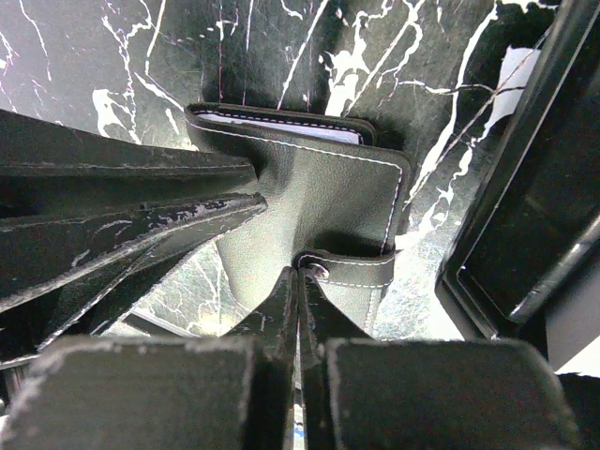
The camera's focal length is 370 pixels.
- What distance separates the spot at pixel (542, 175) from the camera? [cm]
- About 7.7 centimeters.
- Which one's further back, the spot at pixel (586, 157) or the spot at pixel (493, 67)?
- The spot at pixel (493, 67).
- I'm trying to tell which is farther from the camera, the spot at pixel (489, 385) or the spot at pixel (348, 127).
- The spot at pixel (348, 127).
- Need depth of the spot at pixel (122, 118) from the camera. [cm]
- About 16.0 centimeters.
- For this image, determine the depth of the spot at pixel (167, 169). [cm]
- About 10.6 centimeters.
